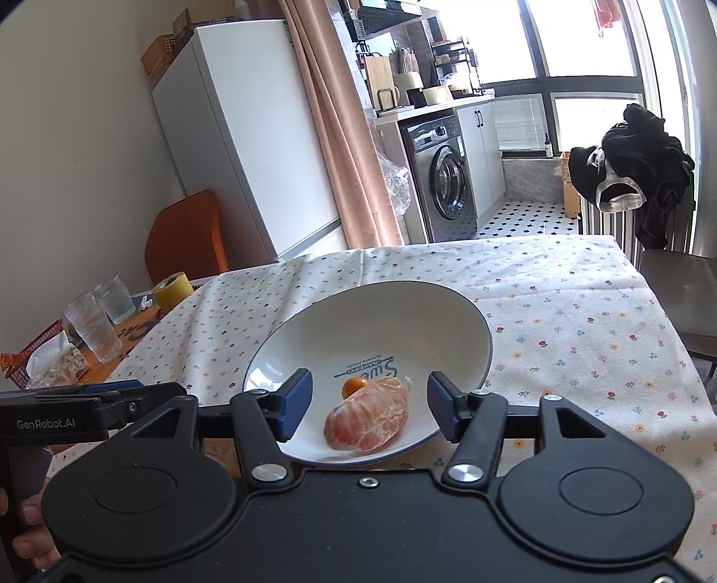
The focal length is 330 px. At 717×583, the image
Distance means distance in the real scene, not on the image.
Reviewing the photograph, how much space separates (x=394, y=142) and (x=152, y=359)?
1.427 metres

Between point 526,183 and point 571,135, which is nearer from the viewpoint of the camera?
point 571,135

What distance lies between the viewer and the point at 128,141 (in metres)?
1.026

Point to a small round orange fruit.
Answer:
[353, 386]

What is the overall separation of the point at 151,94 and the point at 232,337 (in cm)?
137.1

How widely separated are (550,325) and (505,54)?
107.63 inches

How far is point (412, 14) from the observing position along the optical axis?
1.592 metres

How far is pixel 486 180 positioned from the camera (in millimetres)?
2233

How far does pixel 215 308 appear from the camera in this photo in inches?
19.91

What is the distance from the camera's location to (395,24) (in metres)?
1.789

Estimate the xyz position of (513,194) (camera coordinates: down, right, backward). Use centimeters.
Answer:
(-84.9, 121.7, -252.3)

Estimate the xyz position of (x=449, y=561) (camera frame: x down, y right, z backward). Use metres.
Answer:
(0.038, 0.012, -0.036)

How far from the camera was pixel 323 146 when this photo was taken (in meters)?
1.158

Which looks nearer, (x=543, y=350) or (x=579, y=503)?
(x=579, y=503)

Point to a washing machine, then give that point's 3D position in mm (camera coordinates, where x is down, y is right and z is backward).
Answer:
(441, 172), at (-687, 411, -1745)

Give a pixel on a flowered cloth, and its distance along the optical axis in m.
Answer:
[582, 323], 0.258 m

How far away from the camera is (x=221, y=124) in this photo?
886mm

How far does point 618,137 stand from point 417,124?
104.7cm

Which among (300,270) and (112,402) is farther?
(300,270)

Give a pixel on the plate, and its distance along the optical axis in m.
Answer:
(381, 314), 0.333 m

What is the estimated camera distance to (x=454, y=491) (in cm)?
5.1
